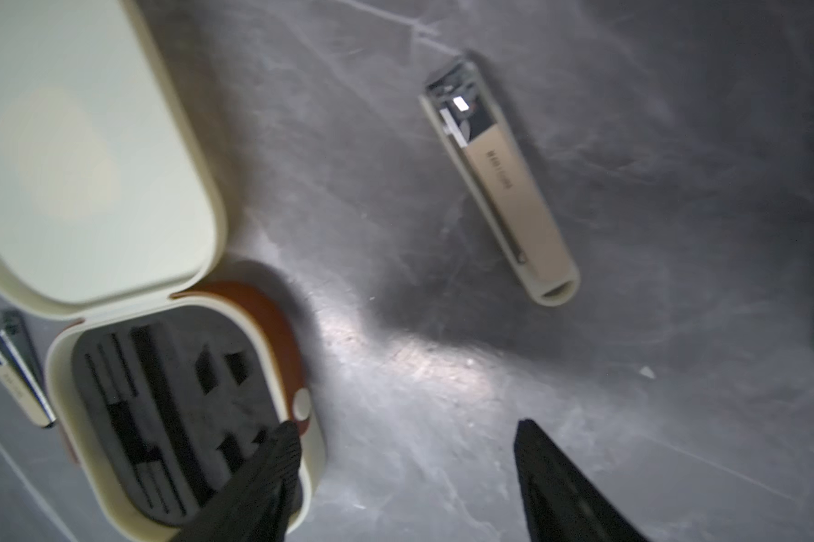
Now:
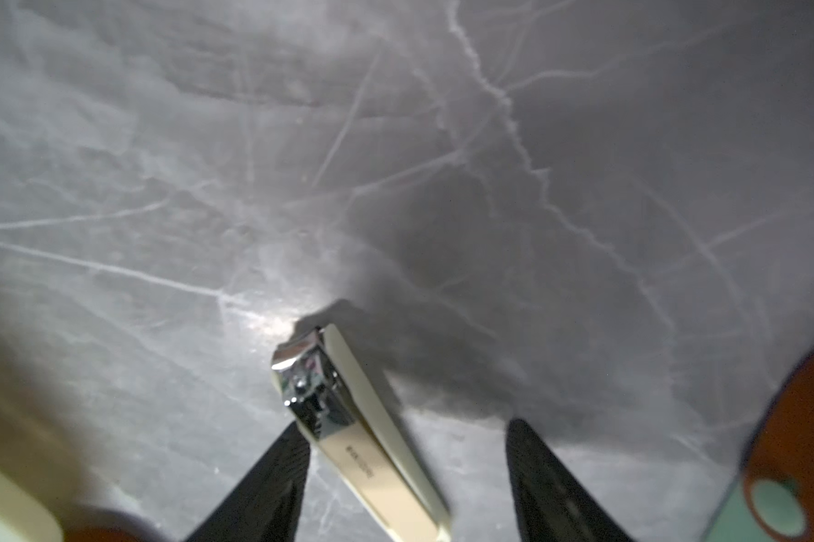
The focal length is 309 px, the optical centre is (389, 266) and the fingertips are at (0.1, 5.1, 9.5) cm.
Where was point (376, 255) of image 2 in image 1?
out of view
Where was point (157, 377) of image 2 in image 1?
[336, 109]
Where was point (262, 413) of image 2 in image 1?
[422, 153]
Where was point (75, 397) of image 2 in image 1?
[255, 128]
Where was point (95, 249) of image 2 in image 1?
out of view
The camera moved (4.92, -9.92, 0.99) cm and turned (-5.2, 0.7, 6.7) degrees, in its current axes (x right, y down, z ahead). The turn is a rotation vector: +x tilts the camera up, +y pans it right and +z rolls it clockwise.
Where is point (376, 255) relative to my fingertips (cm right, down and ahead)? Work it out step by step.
Match in image 1: out of view, so can't triangulate
Depth ≈ 8.6 cm
Right of the camera = (x − centre x) × depth / focal length = (376 − 389) × 8.6 / 309 = -0.4 cm
Down from the camera = (y − centre y) × depth / focal length = (255 − 266) × 8.6 / 309 = -0.3 cm
From the fingertips = (right, down, depth) − fingertips = (-0.4, -0.3, 8.6) − (0.1, 5.1, 9.5) = (-0.5, -5.4, -0.9) cm
Would the fingertips close on that exact spot? no
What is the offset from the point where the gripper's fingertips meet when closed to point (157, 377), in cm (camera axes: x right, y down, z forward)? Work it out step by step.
Match in image 1: (336, 109)
Lens distortion: small
With the camera's turn undone = (336, 109) rotated by (5.2, -0.7, -6.7) degrees = (309, 80)
Shift in y = 80 − 377 = -297 px
Pixels from centre = 80 − 266 = -186 px
Depth = (focal length × move down − pixels from centre × move ahead) / shift = (309 × (-9.92) − (-186) × 0.99) / (-297) = (-3065.28 − (-184.14)) / (-297) = -2881.14 / (-297) = 9.7 cm
Right of the camera ≈ -7.4 cm
Down from the camera ≈ 3.3 cm
From the fingertips = (right, down, depth) − fingertips = (-7.4, 3.3, 9.7) − (0.1, 5.1, 9.5) = (-7.5, -1.8, 0.2) cm
Would the fingertips close on that exact spot? no
